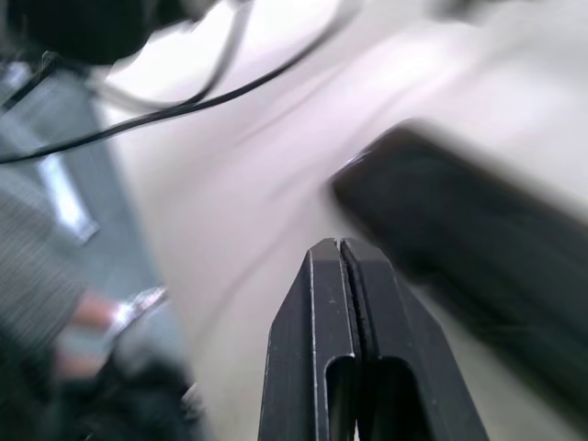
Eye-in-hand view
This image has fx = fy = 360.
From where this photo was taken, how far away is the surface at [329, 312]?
roughly 6.5 centimetres

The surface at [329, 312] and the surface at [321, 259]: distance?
roughly 1.5 centimetres

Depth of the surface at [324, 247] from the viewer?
roughly 8.3 centimetres

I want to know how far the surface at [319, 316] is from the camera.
roughly 6.4 centimetres

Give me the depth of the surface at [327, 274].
roughly 7.3 centimetres

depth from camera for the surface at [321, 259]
roughly 7.8 centimetres

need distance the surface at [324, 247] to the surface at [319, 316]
roughly 2.2 centimetres

